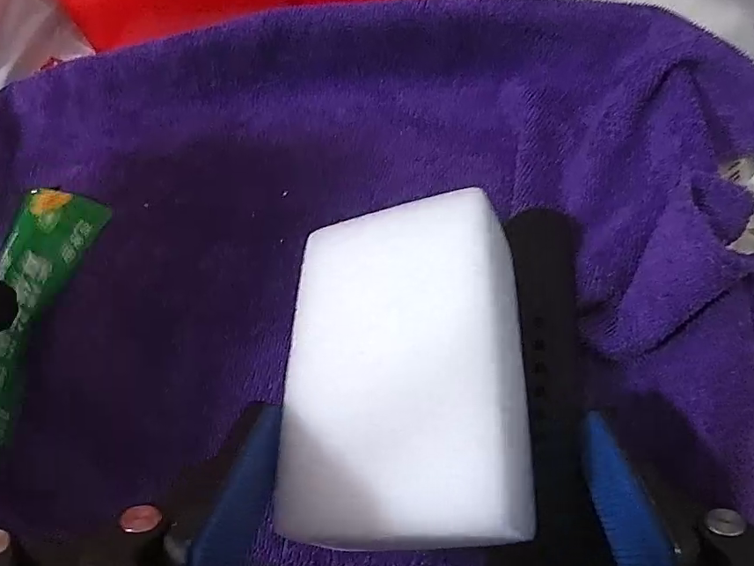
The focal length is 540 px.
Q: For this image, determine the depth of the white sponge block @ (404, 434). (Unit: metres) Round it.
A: 0.10 m
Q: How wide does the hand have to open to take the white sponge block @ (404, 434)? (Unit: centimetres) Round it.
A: 5 cm
